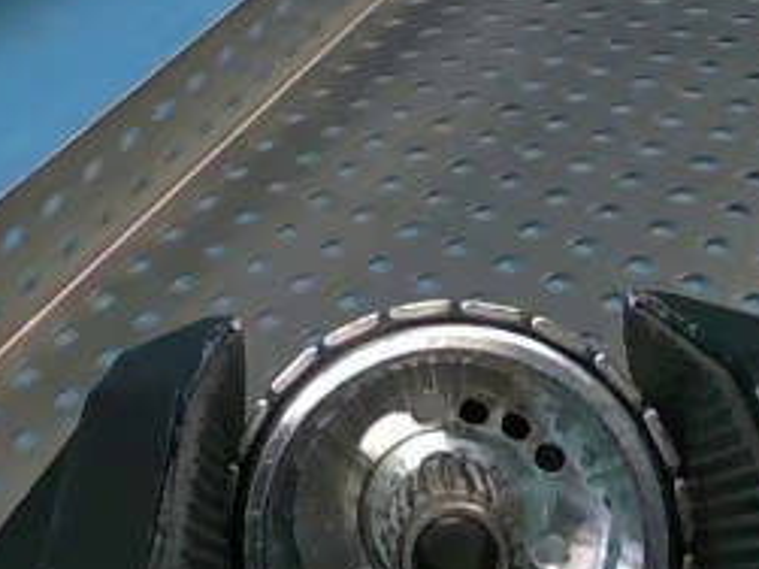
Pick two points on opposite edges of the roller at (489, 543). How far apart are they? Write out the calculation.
True size ≈ 3.1 cm
Opposite edges: (237, 543), (684, 543)
Apparent size = 684 - 237 = 447 px
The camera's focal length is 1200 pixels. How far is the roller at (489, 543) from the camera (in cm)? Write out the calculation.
Depth = focal length × true size / apparent size = 1200 × 3.1 / 447 = 8.3 cm
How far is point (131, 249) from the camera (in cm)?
32.3
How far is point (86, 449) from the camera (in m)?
0.077
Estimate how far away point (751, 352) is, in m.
0.082
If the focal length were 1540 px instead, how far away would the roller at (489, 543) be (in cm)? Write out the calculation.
Depth = focal length × true size / apparent size = 1540 × 3.1 / 447 = 10.7 cm
